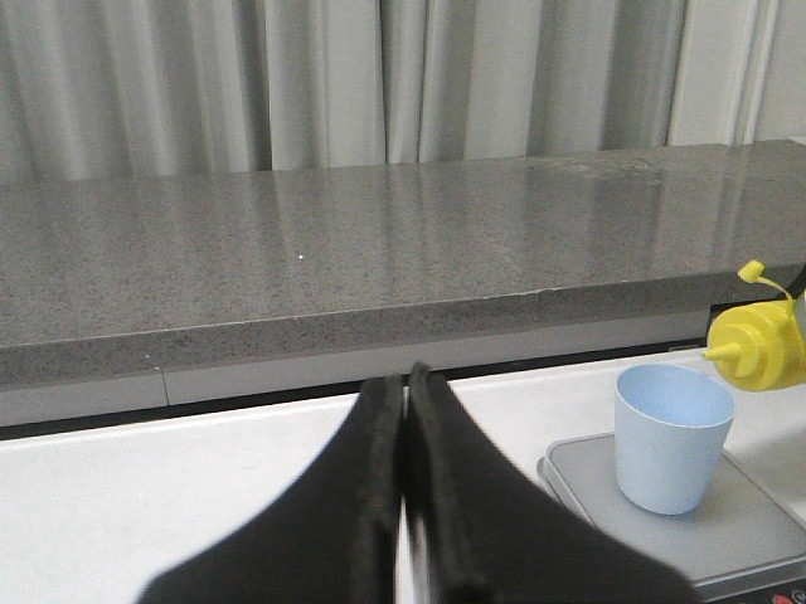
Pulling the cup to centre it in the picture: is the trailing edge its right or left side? right
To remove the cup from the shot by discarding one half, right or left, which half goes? right
